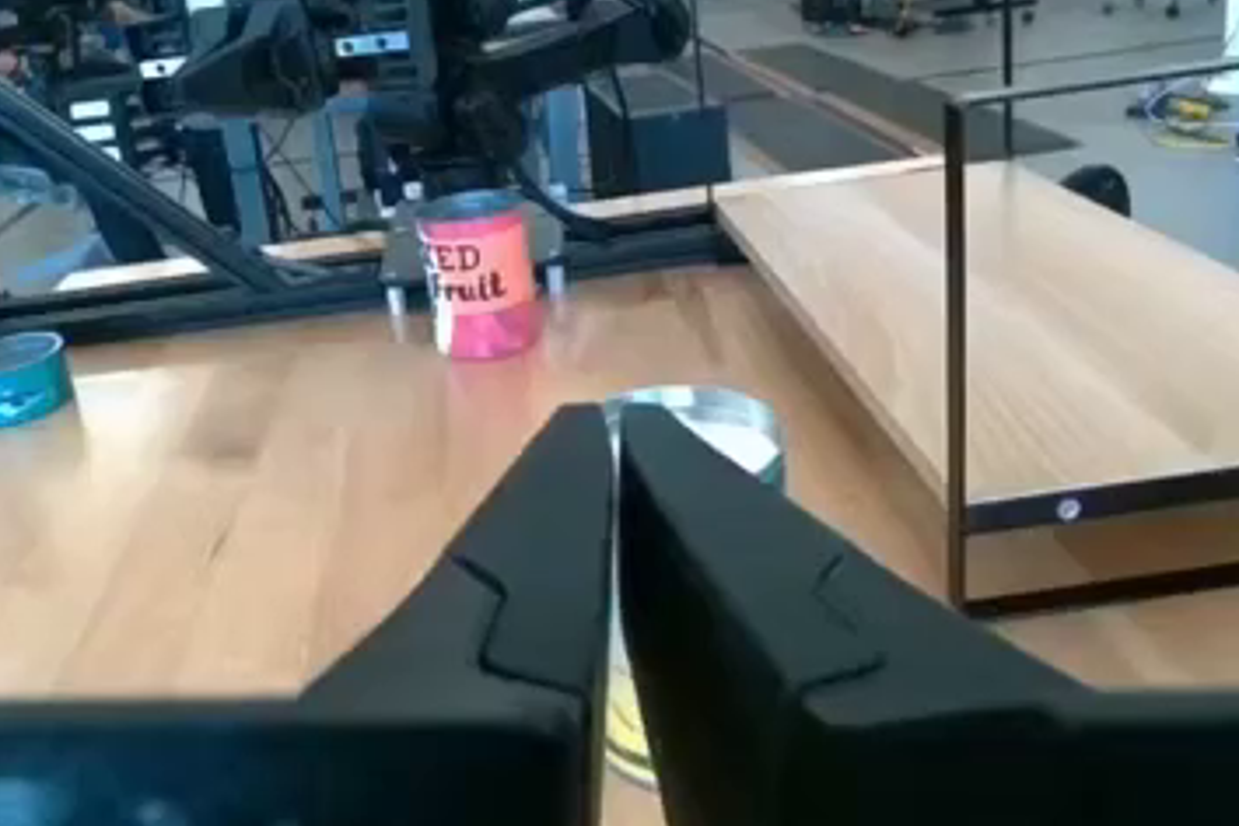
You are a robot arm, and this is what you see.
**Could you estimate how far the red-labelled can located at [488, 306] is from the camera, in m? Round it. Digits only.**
0.65

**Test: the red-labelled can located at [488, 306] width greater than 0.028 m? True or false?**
True

